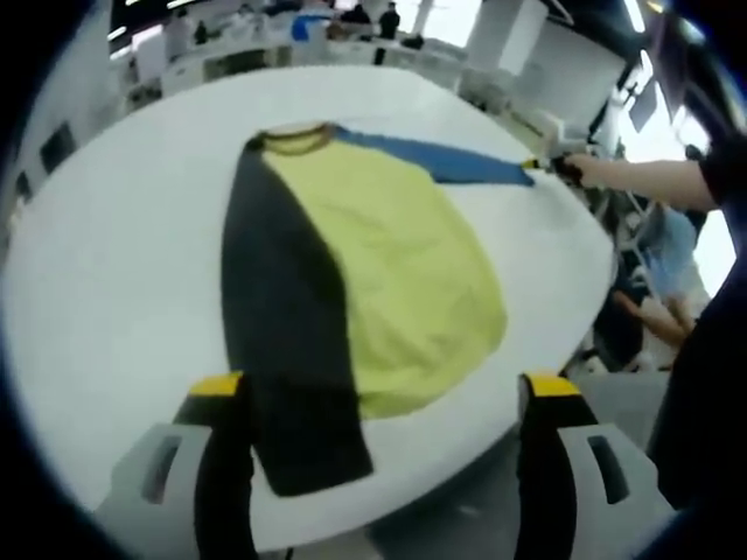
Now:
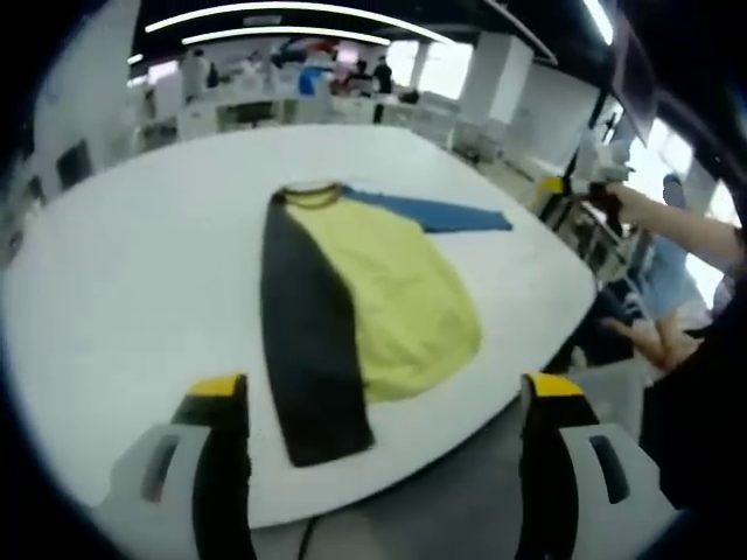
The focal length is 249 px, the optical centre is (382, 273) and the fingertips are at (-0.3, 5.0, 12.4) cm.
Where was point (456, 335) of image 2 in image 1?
[473, 322]
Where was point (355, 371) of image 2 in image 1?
[346, 379]
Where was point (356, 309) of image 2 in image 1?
[348, 289]
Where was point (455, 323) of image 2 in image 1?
[472, 305]
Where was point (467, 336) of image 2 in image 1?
[486, 323]
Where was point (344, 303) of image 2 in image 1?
[333, 283]
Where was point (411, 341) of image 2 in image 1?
[417, 333]
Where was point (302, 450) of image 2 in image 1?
[285, 478]
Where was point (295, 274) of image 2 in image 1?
[270, 240]
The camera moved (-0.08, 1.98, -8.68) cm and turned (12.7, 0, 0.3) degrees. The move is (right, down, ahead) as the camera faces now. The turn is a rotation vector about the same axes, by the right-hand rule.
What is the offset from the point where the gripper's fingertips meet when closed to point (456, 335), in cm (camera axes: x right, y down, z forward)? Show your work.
In image 1: (473, 322)
Lens distortion: small
Corrected for the turn = (473, 322) rotated by (-12.7, 0, -0.3) degrees = (480, 382)
Parallax in y = 382 - 335 = 47 px
Pixels from centre = 382 - 273 = 109 px
Depth = (focal length · move down - pixels from centre · move ahead) / parallax = (249 · 1.98 - 109 · (-8.68)) / 47 = (493.02 - (-946.12)) / 47 = 1439.14 / 47 = 30.6 cm
Right of the camera ≈ 9.6 cm
Down from the camera ≈ 8.0 cm
Offset = (right, down, depth) - fingertips = (9.6, 8.0, 30.6) - (-0.3, 5.0, 12.4) = (9.9, 3.0, 18.2) cm
Between the fingers? no
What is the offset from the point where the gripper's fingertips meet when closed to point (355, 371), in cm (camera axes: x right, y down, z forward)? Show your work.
In image 1: (346, 379)
Lens distortion: small
Corrected for the turn = (346, 379) rotated by (-12.7, 0, -0.3) degrees = (342, 453)
Parallax in y = 453 - 371 = 82 px
Pixels from centre = 453 - 273 = 180 px
Depth = (focal length · move down - pixels from centre · move ahead) / parallax = (249 · 1.98 - 180 · (-8.68)) / 82 = (493.02 - (-1562.4)) / 82 = 2055.42 / 82 = 25.1 cm
Right of the camera ≈ -2.9 cm
Down from the camera ≈ 10.5 cm
Offset = (right, down, depth) - fingertips = (-2.9, 10.5, 25.1) - (-0.3, 5.0, 12.4) = (-2.6, 5.5, 12.7) cm
Between the fingers? no
